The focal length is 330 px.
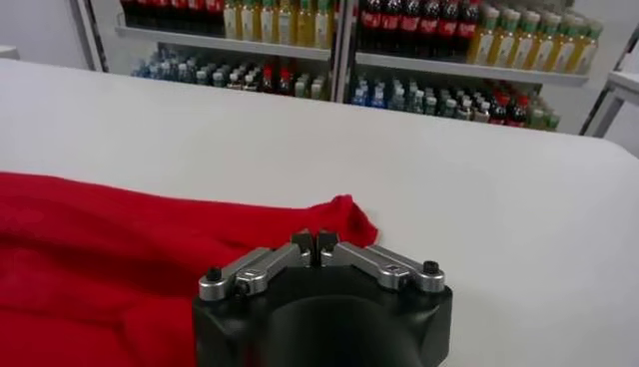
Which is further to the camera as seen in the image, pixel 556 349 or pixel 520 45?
pixel 520 45

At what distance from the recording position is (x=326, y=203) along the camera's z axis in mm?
319

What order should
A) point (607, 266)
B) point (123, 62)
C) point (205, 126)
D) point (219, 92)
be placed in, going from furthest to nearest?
point (123, 62), point (219, 92), point (205, 126), point (607, 266)

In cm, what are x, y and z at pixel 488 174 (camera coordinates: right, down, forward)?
(21.4, -1.7, 42.6)

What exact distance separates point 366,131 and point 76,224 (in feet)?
1.220

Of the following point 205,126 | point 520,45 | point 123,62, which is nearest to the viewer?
point 205,126

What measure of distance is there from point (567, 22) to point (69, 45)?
8.501 ft

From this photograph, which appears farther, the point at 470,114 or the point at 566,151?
the point at 470,114

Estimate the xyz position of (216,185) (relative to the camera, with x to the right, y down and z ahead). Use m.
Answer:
(-0.115, -0.001, 0.357)

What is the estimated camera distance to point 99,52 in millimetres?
1321

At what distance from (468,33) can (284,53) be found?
0.704 m

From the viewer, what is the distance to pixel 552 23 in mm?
1170

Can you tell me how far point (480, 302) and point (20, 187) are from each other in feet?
1.366

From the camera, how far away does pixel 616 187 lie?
1.382 feet

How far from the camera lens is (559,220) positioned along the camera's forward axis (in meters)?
0.355

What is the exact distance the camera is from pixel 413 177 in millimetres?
405

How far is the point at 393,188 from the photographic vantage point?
381 millimetres

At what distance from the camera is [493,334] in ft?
0.779

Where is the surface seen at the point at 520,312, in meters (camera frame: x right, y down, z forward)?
(0.153, 0.097, 0.255)

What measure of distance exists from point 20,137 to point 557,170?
2.277 ft

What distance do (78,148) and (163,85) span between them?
0.771 feet

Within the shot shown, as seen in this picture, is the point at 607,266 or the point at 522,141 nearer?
the point at 607,266

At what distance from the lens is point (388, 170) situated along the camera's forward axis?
1.355ft
